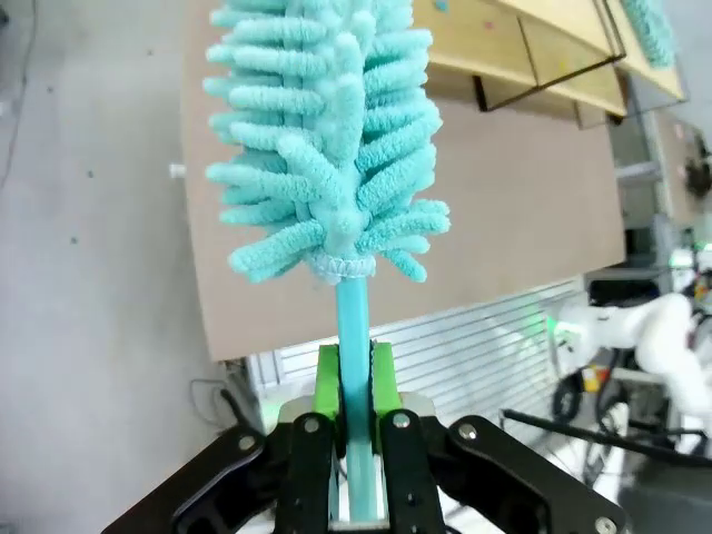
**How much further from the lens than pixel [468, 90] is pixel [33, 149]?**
Measured from the camera, pixel [33, 149] sits behind pixel [468, 90] by 26.6cm.

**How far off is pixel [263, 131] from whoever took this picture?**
The depth at pixel [263, 131] is 10.6cm.

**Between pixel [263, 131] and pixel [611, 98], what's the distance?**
The real-world distance between pixel [263, 131] and pixel [611, 98] is approximately 103.7cm.

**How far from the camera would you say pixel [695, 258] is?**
Relative to the camera, pixel [695, 258] sits at a depth of 153.5cm.

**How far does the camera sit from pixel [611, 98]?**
Along the camera's viewing axis, pixel [611, 98] is 80.4cm out.

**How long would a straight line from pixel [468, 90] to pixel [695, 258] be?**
Pixel [695, 258] lies at a distance from pixel [468, 90] of about 167.9cm.

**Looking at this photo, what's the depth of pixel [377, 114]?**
From the look of it, pixel [377, 114] is 10.8cm from the camera.

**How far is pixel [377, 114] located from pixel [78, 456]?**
The distance of pixel [377, 114] from pixel [78, 456] is about 158.3cm.

